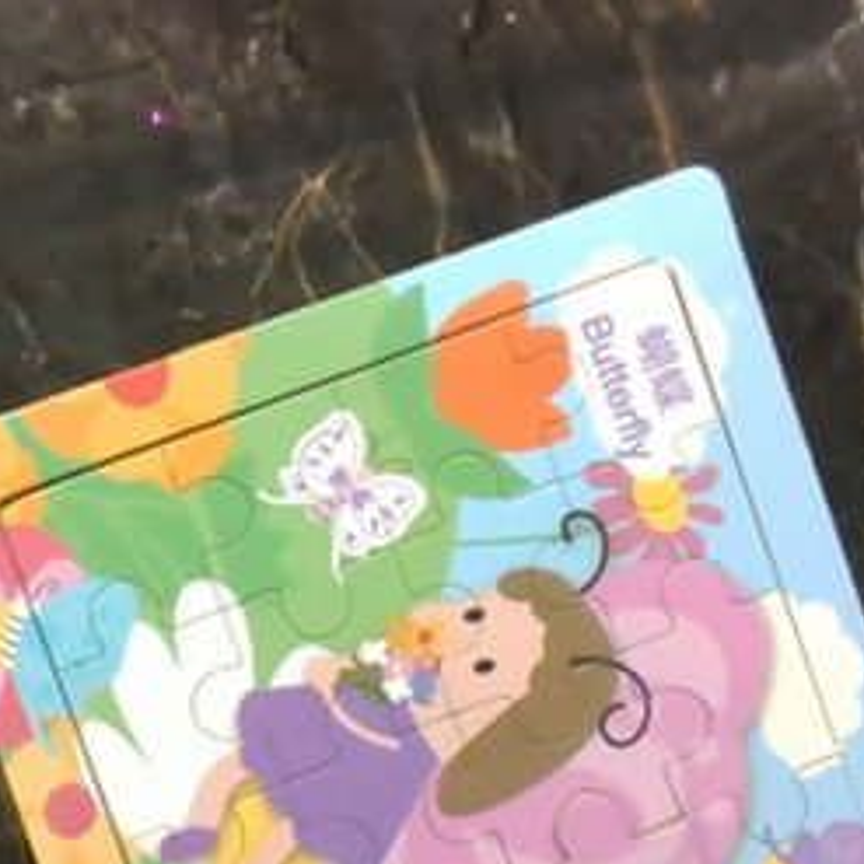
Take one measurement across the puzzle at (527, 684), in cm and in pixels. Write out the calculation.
True span ≈ 14.8 cm
Edge pixels: (36, 859), (844, 572)
Span in pixels = √((844 − 36)² + (859 − 572)²) = 857 px
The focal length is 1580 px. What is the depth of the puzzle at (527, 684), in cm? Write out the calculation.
Distance = focal length × true span / span in pixels = 1580 × 14.8 / 857 = 27.3 cm
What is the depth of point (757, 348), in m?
0.273
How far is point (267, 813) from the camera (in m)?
0.266
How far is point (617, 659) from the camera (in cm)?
27.1
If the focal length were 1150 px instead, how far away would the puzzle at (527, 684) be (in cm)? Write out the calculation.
Distance = focal length × true span / span in pixels = 1150 × 14.8 / 857 = 19.9 cm
